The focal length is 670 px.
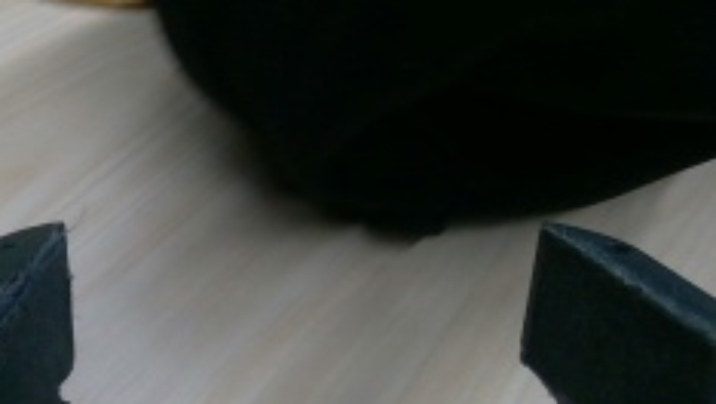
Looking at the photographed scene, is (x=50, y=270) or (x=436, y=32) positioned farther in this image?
(x=436, y=32)

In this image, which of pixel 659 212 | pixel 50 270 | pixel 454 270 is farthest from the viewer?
pixel 659 212

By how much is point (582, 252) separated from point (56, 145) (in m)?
0.182

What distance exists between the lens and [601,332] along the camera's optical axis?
91 mm

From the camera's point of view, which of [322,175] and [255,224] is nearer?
[322,175]

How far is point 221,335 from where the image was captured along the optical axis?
7.24 inches

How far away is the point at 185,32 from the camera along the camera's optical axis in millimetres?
172

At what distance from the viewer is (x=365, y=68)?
15.4 cm

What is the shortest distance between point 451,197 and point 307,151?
2.15 inches

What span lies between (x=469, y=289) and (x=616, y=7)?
0.098 m

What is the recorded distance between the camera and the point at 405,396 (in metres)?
0.185

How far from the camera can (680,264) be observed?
24.4 centimetres

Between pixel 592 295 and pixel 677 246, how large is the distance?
6.87 inches

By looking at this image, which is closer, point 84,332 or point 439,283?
point 84,332

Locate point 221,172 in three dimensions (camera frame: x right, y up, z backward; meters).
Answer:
(-0.047, 0.010, -0.225)

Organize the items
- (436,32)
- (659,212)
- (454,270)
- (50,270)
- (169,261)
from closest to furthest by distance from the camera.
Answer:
(50,270)
(436,32)
(169,261)
(454,270)
(659,212)

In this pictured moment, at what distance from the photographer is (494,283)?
0.721 ft

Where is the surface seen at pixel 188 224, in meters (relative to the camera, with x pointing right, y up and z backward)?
(-0.054, -0.007, -0.207)

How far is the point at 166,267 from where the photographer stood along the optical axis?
194 mm

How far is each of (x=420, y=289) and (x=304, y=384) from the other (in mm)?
51

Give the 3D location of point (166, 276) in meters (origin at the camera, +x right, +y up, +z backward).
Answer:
(-0.057, -0.022, -0.192)

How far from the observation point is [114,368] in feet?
0.554

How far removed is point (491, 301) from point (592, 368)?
12.2cm
